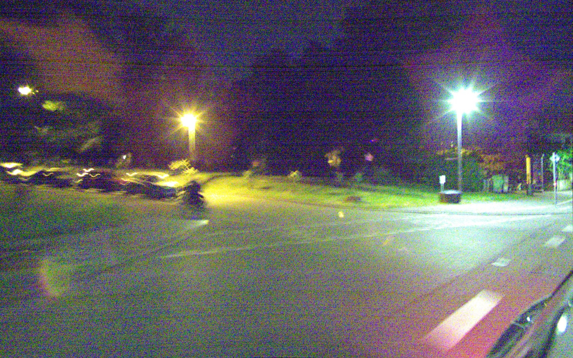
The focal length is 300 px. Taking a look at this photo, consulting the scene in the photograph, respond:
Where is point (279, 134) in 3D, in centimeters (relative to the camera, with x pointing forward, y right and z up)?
(3135, -34, 415)

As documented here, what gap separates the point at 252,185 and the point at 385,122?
45.2ft

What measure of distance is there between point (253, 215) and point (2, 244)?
22.2 ft

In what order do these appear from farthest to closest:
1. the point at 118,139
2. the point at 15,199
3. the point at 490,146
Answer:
the point at 490,146, the point at 118,139, the point at 15,199

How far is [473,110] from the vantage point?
28.2 metres

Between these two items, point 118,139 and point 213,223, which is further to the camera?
point 118,139

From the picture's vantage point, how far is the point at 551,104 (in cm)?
5149

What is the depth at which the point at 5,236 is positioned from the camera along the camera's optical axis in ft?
22.7

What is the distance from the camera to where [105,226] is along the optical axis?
8382 mm

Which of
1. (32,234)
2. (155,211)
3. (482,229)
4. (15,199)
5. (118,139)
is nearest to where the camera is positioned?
(32,234)

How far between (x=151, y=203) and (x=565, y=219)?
54.6 feet

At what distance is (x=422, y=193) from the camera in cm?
2222

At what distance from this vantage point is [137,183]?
17.5m

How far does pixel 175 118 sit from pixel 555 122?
59.5 metres

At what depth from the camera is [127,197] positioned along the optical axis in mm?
16192

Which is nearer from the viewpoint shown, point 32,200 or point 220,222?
point 220,222

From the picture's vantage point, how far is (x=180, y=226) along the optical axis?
8.24 meters

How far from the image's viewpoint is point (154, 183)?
1655 cm

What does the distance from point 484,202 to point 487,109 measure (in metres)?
17.9

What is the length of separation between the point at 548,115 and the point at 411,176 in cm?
3719

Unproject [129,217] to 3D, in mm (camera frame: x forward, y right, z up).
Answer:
(10064, -5195, -1372)

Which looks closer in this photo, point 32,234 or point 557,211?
point 32,234

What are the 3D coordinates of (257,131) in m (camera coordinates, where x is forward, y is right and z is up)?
(31.39, -2.60, 4.50)
